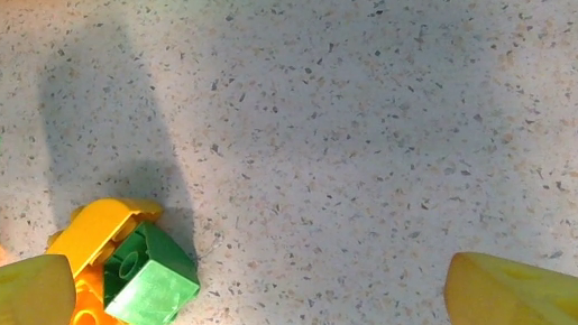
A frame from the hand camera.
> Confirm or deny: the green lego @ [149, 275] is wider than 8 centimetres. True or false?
False.
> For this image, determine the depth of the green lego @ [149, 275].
Approx. 18.5 centimetres.
